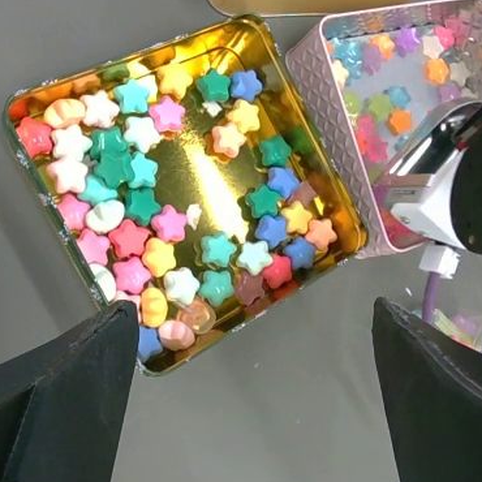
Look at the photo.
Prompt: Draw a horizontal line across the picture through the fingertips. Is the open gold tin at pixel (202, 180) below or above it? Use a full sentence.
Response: In the picture, the open gold tin at pixel (202, 180) is above the fingertips.

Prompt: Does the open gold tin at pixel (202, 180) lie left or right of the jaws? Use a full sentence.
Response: Compared with the jaws, the open gold tin at pixel (202, 180) is off to the left.

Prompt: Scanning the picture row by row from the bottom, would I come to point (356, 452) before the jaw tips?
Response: Yes.

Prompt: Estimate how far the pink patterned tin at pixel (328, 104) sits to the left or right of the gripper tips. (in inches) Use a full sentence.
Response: In the left-right direction, the pink patterned tin at pixel (328, 104) is displaced from the claw by 2.0 inches to the right.

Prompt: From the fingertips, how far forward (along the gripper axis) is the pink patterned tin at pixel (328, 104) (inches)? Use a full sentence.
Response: The along-axis distance from the fingertips to the pink patterned tin at pixel (328, 104) works out to 8.8 inches.

